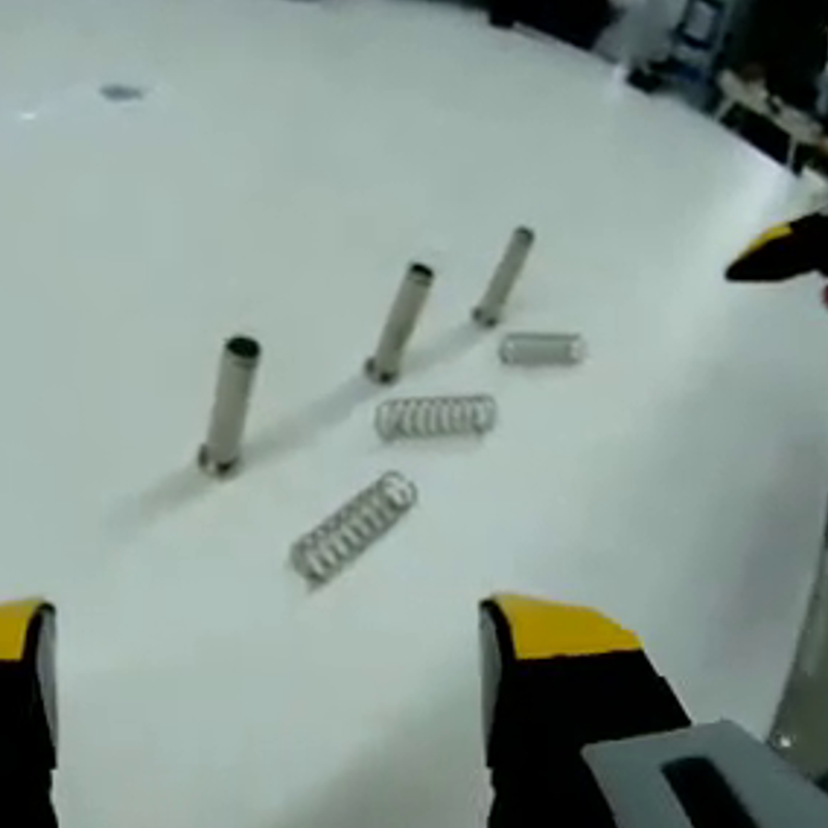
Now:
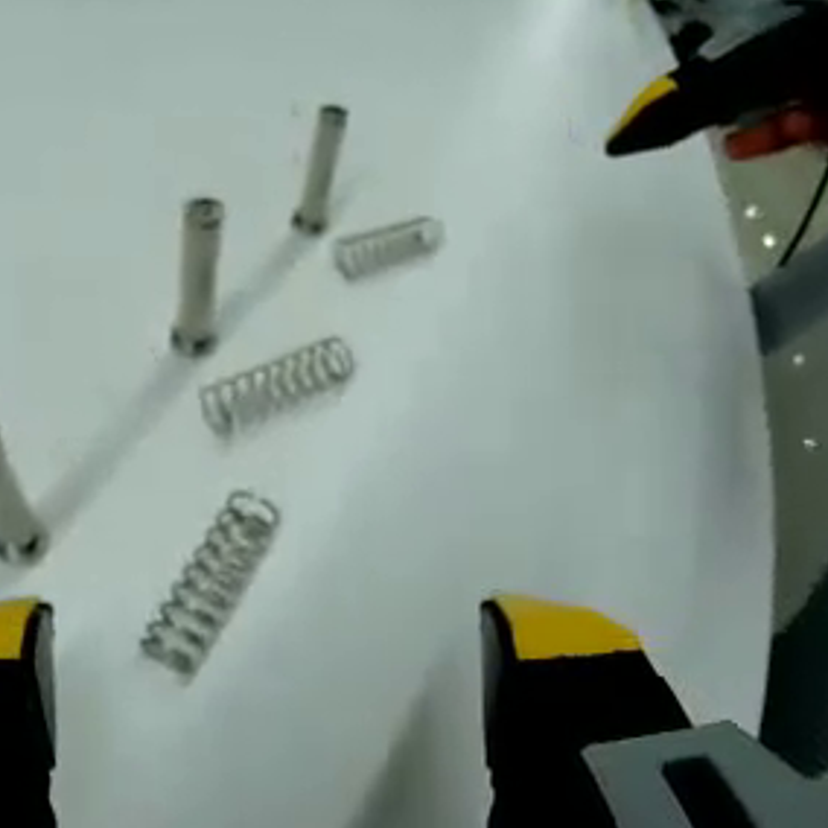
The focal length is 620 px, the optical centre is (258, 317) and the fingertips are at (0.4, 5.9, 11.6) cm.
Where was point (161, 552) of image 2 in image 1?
[320, 501]
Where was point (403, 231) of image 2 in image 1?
[557, 341]
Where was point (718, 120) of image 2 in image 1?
[821, 270]
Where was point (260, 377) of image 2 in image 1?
[426, 406]
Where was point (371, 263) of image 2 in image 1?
[526, 358]
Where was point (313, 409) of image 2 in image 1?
[455, 445]
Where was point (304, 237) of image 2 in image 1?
[479, 327]
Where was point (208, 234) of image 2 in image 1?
[419, 292]
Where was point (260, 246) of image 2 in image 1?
[446, 322]
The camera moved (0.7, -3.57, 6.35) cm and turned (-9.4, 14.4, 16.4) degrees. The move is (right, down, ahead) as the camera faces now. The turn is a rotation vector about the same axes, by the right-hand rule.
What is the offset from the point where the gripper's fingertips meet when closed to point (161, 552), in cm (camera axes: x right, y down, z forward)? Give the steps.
Same point in image 1: (320, 501)
Lens distortion: small
Without the rotation = (320, 501) rotated by (9.4, -14.4, -16.4) degrees = (199, 393)
Disparity in y = 393 - 552 = -159 px
Pixels from centre = 393 - 317 = 76 px
Depth = (focal length * move down - pixels from centre * move ahead) / disparity = (620 * (-3.57) - 76 * 6.35) / (-159) = (-2213.4 - 482.6) / (-159) = -2696 / (-159) = 17.0 cm
Right of the camera ≈ -2.8 cm
Down from the camera ≈ 6.8 cm
Offset = (right, down, depth) - fingertips = (-2.8, 6.8, 17.0) - (0.4, 5.9, 11.6) = (-3.2, 0.9, 5.4) cm
If I closed now, would that point be between the fingertips? no
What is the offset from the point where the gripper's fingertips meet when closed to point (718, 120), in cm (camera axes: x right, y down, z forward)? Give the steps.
Same point in image 1: (821, 270)
Lens distortion: too large to triangulate
Estimated depth ≈ 21.0 cm
Right of the camera ≈ 20.6 cm
Down from the camera ≈ -8.8 cm
Offset = (right, down, depth) - fingertips = (20.6, -8.8, 21.0) - (0.4, 5.9, 11.6) = (20.2, -14.7, 9.4) cm
If I closed now, would that point be between the fingertips? no
